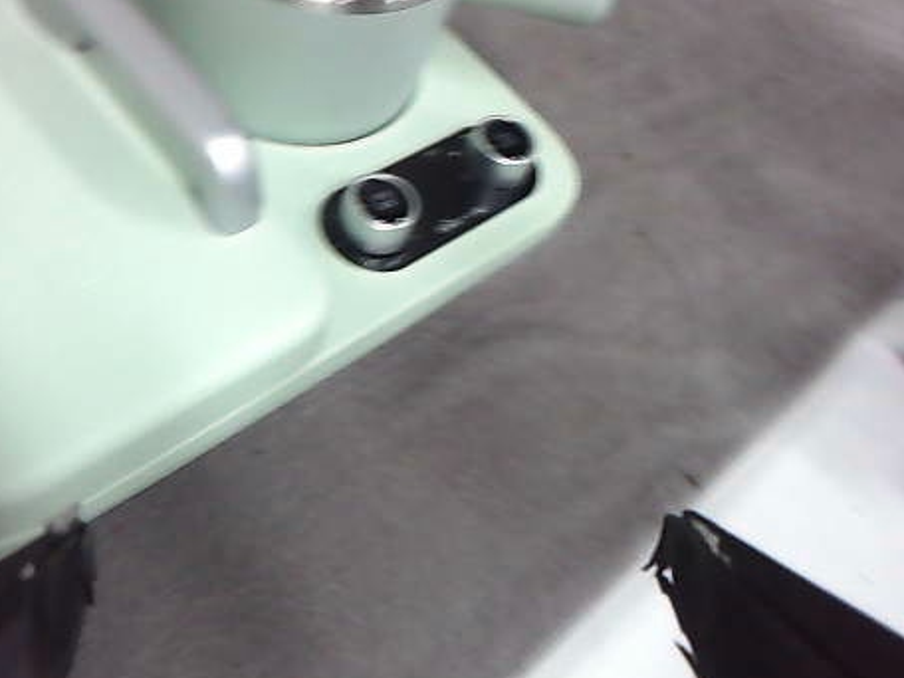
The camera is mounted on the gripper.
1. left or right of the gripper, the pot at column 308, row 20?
Left
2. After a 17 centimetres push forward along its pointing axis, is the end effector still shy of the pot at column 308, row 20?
Yes
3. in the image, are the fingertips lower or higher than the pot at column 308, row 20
Lower
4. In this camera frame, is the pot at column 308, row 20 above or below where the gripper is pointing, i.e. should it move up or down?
Up
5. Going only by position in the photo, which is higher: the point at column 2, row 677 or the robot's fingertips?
The robot's fingertips
